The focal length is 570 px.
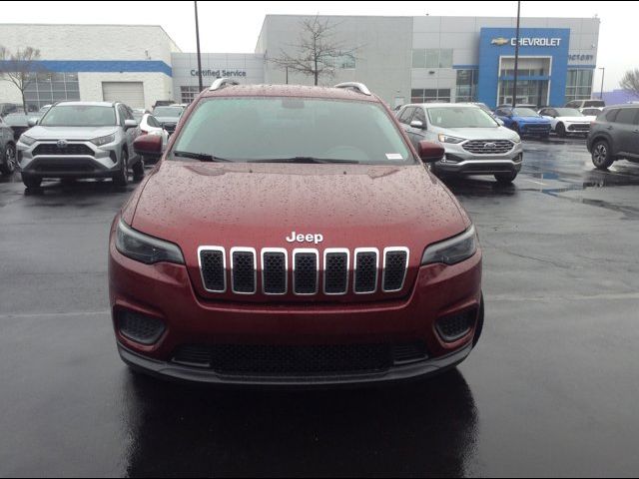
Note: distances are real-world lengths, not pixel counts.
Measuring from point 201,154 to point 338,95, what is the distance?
4.62 ft

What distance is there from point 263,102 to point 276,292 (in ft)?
7.68

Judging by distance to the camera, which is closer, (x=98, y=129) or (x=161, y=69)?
(x=98, y=129)

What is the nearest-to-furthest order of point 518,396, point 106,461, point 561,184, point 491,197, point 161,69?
point 106,461, point 518,396, point 491,197, point 561,184, point 161,69

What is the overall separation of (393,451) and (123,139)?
1028 cm

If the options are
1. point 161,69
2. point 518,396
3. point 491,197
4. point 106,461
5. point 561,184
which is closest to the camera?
point 106,461

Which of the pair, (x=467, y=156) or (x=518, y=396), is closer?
(x=518, y=396)

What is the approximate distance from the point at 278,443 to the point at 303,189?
1.35m

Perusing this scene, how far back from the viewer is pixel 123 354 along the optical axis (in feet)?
9.34

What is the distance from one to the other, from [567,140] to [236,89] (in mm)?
29383

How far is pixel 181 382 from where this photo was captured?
8.71ft

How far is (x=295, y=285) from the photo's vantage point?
258 cm

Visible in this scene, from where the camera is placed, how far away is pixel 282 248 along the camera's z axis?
2594 millimetres

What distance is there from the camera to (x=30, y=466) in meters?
2.52

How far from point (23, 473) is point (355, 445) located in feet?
4.84

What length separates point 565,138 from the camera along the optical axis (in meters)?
32.0

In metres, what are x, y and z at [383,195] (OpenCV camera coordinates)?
(0.36, -0.25, 3.18)

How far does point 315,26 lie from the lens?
170ft

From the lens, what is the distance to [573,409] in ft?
9.97

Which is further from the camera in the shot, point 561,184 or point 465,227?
point 561,184

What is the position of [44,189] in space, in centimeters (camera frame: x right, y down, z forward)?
(-555, -102, 1150)

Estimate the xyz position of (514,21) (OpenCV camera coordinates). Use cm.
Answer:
(2124, -2374, 6197)

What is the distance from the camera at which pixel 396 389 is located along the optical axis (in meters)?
3.27
